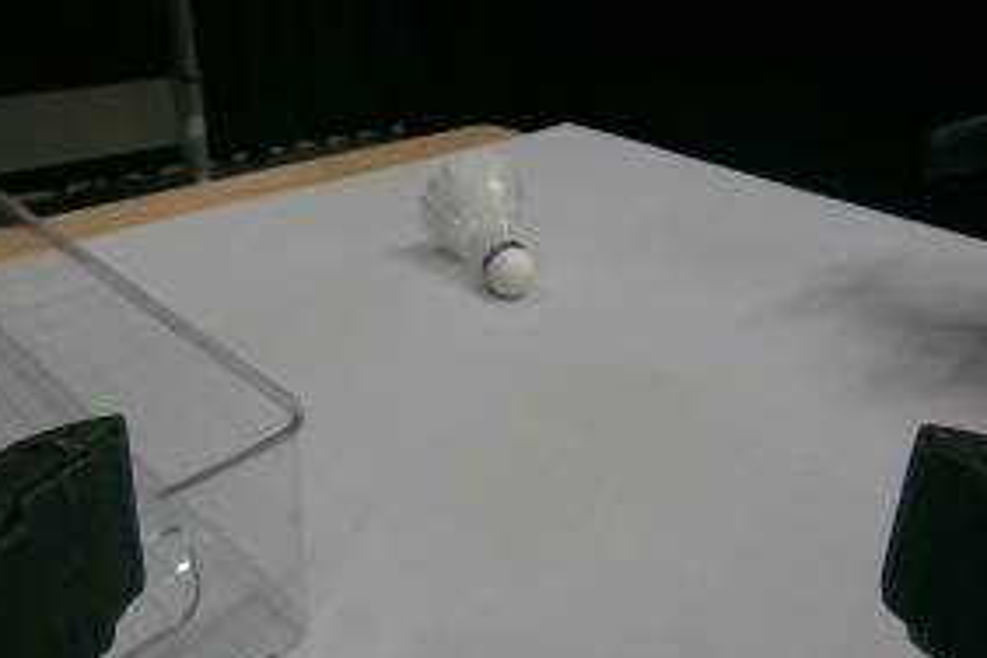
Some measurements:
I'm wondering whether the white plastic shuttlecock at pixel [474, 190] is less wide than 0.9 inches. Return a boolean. false
